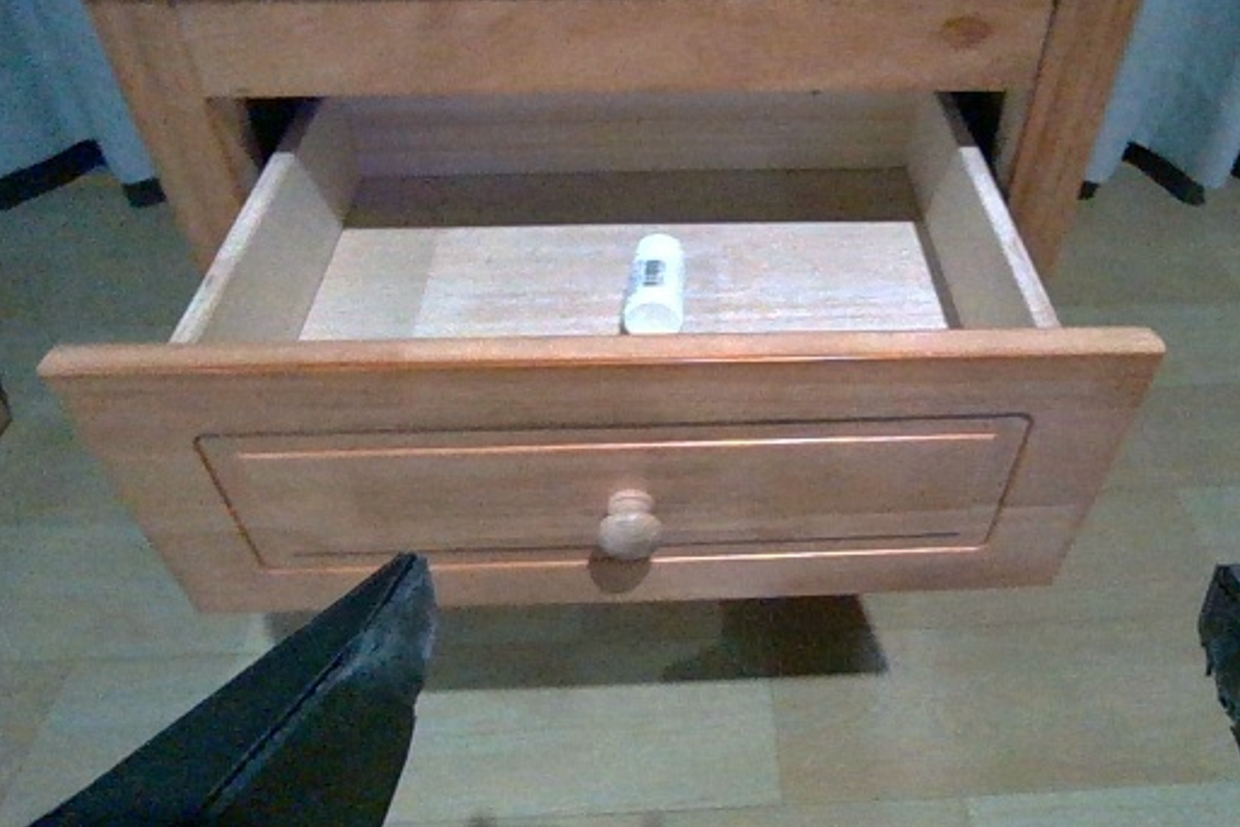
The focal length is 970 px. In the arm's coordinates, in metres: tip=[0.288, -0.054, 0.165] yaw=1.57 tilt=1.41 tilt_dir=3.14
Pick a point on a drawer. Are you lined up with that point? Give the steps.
Drawer: at (609, 454)
Going straight down, the gripper lands: below the image
Offset right in the image ≈ -0.044 m
Offset up in the image ≈ 0.183 m
Image right, in the arm's axes = (cos(yaw), sin(yaw)) = (cos(1.57), sin(1.57)) = (0.001, 1.000)
Image up, in the arm's axes = (-sin(yaw), cos(yaw)) = (-1.000, 0.001)
Move = offset right × image right + offset up × image up = -0.044 × (0.001, 1.000) + 0.183 × (-1.000, 0.001) = (-0.183, -0.044) m
New position = tip + move = (0.288, -0.054) + (-0.183, -0.044) = (0.105, -0.098) m
Distance to move = √((-0.183)² + (-0.044)²) = 0.188 m
Lined up (within 0.02 m)? 0.188 ≥ 0.02, so no
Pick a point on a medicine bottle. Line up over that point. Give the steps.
Medicine bottle: at (650, 280)
Going straight down, the gripper lands: below the image
Offset right in the image ≈ -0.039 m
Offset up in the image ≈ 0.322 m
Image right, in the arm's axes = (cos(yaw), sin(yaw)) = (cos(1.57), sin(1.57)) = (0.001, 1.000)
Image up, in the arm's axes = (-sin(yaw), cos(yaw)) = (-1.000, 0.001)
Move = offset right × image right + offset up × image up = -0.039 × (0.001, 1.000) + 0.322 × (-1.000, 0.001) = (-0.322, -0.039) m
New position = tip + move = (0.288, -0.054) + (-0.322, -0.039) = (-0.034, -0.093) m
Distance to move = √((-0.322)² + (-0.039)²) = 0.324 m
Lined up already (within 0.02 m)? 0.324 ≥ 0.02, so no
